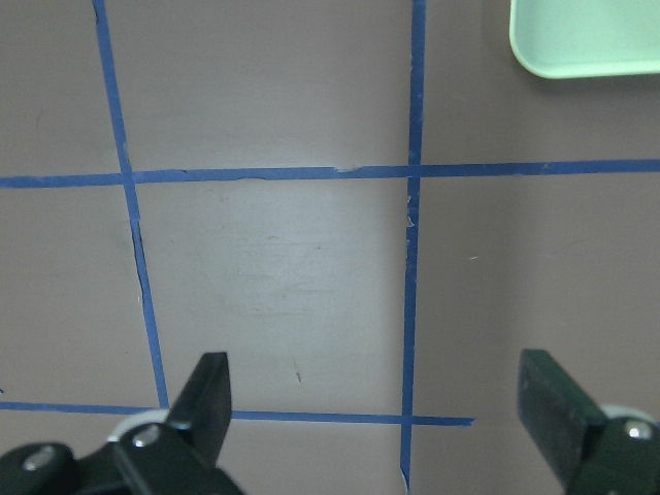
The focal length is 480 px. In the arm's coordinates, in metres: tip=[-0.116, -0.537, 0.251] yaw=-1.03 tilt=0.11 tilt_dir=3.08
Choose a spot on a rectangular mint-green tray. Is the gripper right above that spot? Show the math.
Rectangular mint-green tray: pixel (562, 38)
Spot straight below the gripper: (378, 205)
Offset right in the image ≈ 0.128 m
Offset up in the image ≈ 0.120 m
Image right, in the arm's axes = (cos(yaw), sin(yaw)) = (cos(-1.03), sin(-1.03)) = (0.515, -0.857)
Image up, in the arm's axes = (-sin(yaw), cos(yaw)) = (0.857, 0.515)
Move = offset right * image right + offset up * image up = 0.128 * (0.515, -0.857) + 0.120 * (0.857, 0.515) = (0.169, -0.048) m
Target = tip + move = (-0.116, -0.537) + (0.169, -0.048) = (0.053, -0.585) m
Distance to move = sqrt(0.169^2 + (-0.048)^2) = 0.176 m
Lined up (within 0.02 m)? 0.176 >= 0.02, so no
